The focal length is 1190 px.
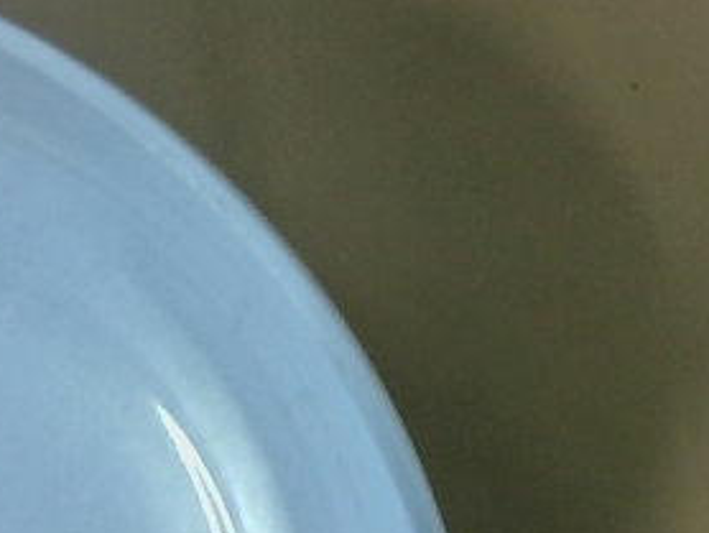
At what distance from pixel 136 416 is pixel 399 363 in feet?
0.146

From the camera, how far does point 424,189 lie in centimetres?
19.5

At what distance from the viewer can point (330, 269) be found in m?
0.198

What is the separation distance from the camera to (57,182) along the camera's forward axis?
7.02 inches

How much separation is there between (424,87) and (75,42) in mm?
57

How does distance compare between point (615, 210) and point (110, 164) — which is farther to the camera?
point (615, 210)

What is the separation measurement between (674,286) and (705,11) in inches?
1.76

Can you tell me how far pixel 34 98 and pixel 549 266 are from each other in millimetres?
86

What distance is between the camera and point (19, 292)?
0.614ft

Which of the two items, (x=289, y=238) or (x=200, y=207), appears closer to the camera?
(x=200, y=207)

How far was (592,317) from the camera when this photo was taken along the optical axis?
7.80 inches

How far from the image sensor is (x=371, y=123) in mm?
194

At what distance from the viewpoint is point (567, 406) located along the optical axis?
20.1 cm

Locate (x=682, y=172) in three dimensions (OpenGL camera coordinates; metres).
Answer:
(0.053, 0.015, -0.193)

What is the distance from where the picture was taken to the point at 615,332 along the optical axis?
19.8 centimetres

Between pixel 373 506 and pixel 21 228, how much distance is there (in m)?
0.069

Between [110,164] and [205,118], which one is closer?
[110,164]

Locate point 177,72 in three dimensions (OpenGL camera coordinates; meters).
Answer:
(-0.029, 0.031, -0.193)

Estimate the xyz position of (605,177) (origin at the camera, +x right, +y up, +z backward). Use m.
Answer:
(0.041, 0.015, -0.194)

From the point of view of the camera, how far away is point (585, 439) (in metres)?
0.202

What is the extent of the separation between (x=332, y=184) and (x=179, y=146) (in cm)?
3.1
